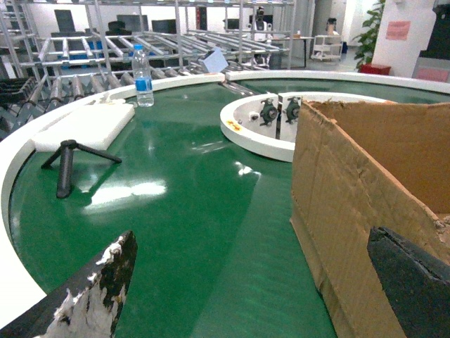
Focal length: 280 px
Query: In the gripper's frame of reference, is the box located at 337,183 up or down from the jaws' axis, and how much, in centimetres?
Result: down by 7.4
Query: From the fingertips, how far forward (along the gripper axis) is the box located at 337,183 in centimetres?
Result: 15.6
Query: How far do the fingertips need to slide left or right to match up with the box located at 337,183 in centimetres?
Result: right by 9.3
